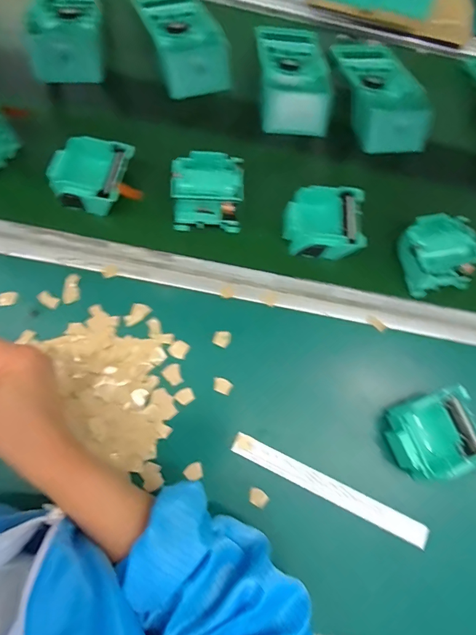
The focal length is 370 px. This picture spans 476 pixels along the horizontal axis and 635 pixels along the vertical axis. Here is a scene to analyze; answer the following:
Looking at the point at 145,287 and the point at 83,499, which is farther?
the point at 145,287

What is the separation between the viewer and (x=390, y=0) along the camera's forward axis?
1.713 feet

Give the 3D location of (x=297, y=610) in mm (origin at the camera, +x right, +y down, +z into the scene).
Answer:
(44, 215, 275)

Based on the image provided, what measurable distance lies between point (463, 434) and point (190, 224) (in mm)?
357

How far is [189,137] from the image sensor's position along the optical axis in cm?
49.4

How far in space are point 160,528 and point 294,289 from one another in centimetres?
27.3

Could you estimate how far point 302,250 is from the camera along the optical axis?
422 millimetres

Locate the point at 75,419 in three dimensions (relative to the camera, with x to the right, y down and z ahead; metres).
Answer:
(-0.152, 0.095, 0.351)

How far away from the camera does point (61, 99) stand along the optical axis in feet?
1.478

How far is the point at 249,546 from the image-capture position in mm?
301

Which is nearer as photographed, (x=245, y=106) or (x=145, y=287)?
(x=145, y=287)

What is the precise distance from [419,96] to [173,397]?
499mm

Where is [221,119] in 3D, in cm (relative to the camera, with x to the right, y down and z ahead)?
(-2.1, -25.8, 48.9)

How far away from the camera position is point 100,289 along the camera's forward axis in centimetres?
40.0

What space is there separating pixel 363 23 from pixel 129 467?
64.8 centimetres

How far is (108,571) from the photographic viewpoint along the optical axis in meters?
0.253

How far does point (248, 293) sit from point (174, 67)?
297mm

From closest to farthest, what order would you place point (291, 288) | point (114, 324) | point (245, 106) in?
point (114, 324) < point (291, 288) < point (245, 106)

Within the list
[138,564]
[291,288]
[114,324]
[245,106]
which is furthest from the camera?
[245,106]

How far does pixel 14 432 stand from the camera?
0.261 m

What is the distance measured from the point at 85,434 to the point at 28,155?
0.351 meters

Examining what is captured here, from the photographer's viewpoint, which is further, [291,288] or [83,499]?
[291,288]

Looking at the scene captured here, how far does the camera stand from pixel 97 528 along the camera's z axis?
26.5 cm
